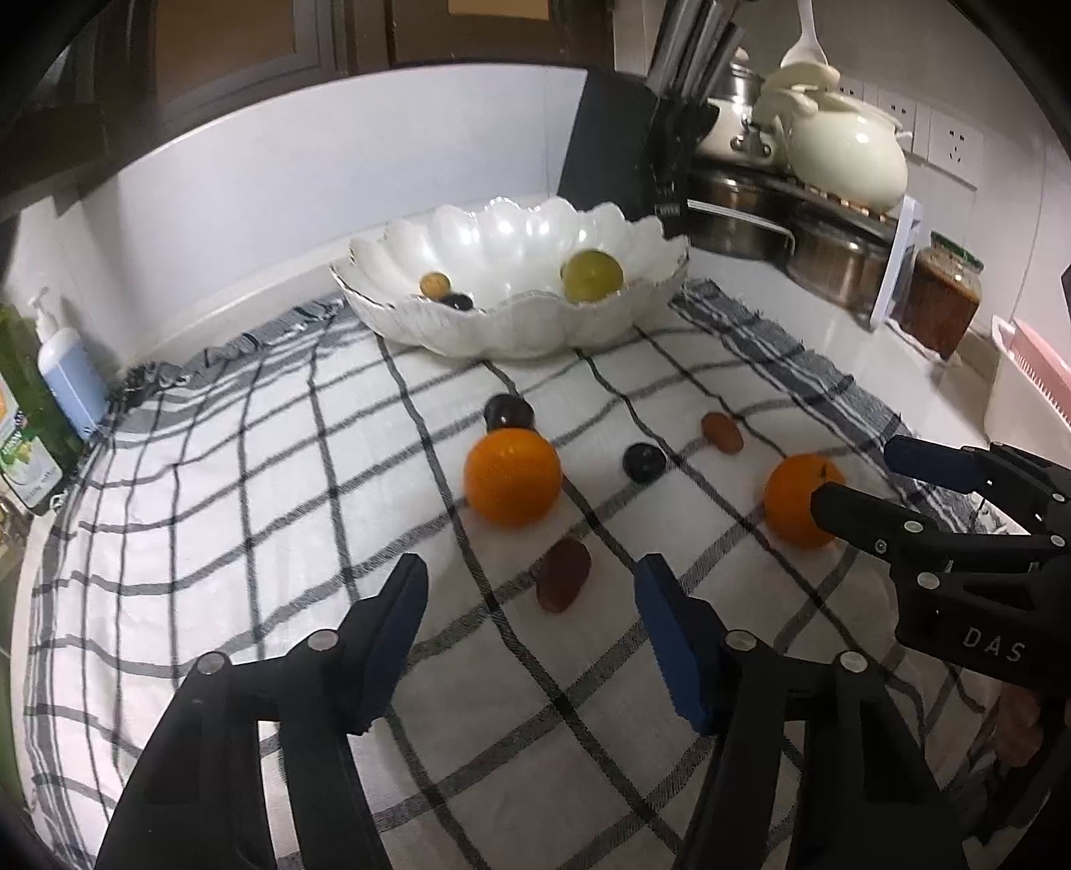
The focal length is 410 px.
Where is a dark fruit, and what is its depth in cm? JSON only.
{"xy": [503, 412], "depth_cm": 21.6}
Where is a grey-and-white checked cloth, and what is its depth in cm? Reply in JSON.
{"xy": [262, 494], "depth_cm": 20.7}
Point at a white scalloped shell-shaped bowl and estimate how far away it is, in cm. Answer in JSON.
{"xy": [503, 255], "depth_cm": 39.6}
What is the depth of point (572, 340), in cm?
24.9
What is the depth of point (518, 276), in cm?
37.4
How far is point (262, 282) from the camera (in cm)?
34.5
